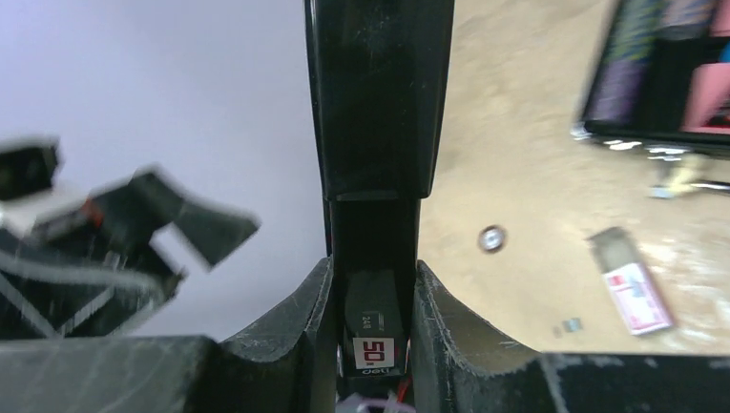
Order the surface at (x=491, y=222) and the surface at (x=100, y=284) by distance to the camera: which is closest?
The surface at (x=100, y=284)

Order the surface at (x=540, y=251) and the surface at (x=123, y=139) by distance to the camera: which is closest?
The surface at (x=540, y=251)

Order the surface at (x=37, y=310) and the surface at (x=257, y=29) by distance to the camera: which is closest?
The surface at (x=37, y=310)

